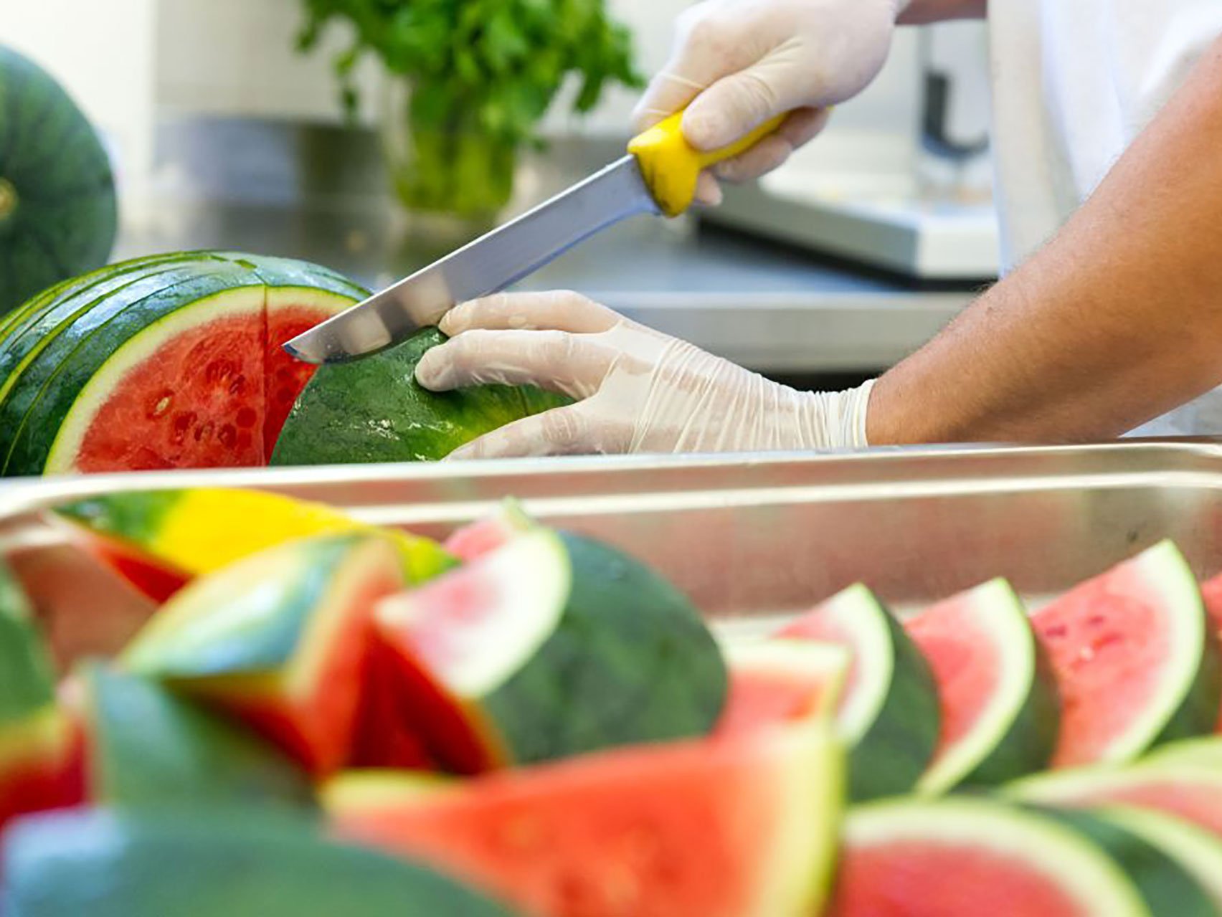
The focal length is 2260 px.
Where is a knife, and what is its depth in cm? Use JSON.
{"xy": [526, 243], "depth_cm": 115.6}
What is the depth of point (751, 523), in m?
0.92
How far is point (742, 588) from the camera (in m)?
0.92
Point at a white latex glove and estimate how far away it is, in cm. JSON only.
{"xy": [624, 383], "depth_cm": 109.6}
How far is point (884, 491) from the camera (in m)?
0.94
